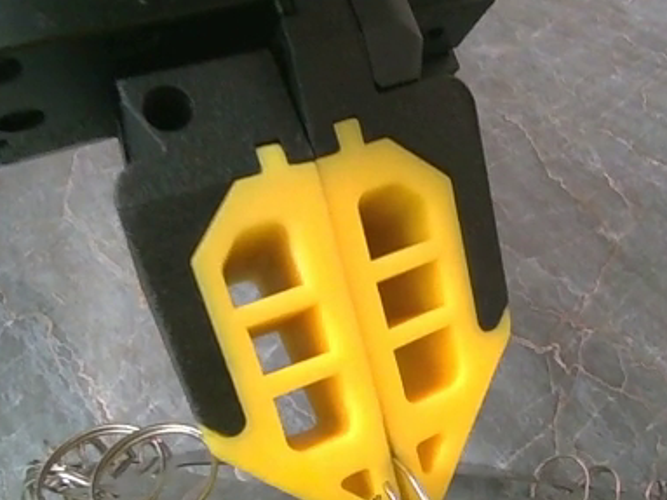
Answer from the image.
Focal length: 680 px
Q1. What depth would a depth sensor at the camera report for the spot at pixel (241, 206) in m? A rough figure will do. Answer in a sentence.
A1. The spot at pixel (241, 206) is at a depth of 0.09 m.

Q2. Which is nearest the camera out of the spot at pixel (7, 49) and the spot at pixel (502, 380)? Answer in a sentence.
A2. Comparing the spot at pixel (7, 49) with the spot at pixel (502, 380), the nearer to the camera is the spot at pixel (7, 49).

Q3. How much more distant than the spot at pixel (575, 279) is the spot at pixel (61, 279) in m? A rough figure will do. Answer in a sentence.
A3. Subtracting the depth of the spot at pixel (575, 279) from that of the spot at pixel (61, 279) gives 0.05 m.

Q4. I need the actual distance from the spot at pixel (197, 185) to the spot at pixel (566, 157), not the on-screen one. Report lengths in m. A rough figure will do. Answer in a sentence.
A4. Taking depth into account, the spot at pixel (197, 185) and the spot at pixel (566, 157) are 0.28 m apart.

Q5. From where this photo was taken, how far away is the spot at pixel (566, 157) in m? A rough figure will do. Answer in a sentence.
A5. The estimated depth of the spot at pixel (566, 157) from the camera is 0.33 m.

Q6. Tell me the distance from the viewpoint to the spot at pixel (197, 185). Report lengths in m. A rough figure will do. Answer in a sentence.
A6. Measured from the camera, the spot at pixel (197, 185) is 0.09 m away.

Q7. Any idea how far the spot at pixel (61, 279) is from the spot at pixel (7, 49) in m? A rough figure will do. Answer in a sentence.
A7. Going straight from the spot at pixel (61, 279) to the spot at pixel (7, 49) covers 0.27 m.

